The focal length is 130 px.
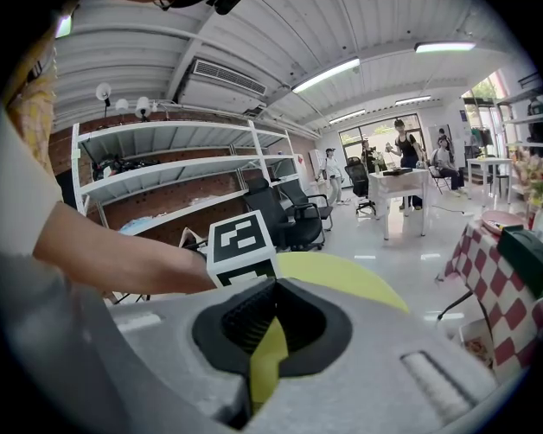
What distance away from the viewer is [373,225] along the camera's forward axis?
70.35 inches

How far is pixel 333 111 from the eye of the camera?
10.045 ft

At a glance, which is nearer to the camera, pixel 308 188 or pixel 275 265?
pixel 275 265

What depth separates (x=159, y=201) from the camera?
132.9 centimetres

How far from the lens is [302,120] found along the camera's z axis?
368.9cm

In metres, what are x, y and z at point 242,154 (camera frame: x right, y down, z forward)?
(-0.551, -1.177, 2.287)

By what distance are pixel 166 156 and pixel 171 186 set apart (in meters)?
0.403

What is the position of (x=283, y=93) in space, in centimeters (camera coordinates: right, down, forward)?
(21.6, -243.1, 198.1)

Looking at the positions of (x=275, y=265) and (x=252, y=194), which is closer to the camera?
(x=275, y=265)

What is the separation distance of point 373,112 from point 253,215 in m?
6.342

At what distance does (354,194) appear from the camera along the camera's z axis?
3848 mm

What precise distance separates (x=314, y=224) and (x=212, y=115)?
2.422 m

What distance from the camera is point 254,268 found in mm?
116

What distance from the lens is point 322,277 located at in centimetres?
33.2

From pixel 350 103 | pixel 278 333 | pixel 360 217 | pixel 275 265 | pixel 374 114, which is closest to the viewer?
pixel 275 265

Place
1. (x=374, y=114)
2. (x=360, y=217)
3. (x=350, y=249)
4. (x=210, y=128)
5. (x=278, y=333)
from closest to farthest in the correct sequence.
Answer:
(x=278, y=333) → (x=210, y=128) → (x=350, y=249) → (x=360, y=217) → (x=374, y=114)

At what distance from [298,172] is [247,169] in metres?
1.017

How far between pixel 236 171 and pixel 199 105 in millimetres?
1257

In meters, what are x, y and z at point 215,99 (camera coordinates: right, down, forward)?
(-0.881, -1.804, 1.516)

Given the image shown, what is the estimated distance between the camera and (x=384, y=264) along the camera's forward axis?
3.422 feet

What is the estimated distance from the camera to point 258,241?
0.124 metres

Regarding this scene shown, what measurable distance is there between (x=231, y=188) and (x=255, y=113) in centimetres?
173.2

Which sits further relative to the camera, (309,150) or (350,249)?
(309,150)
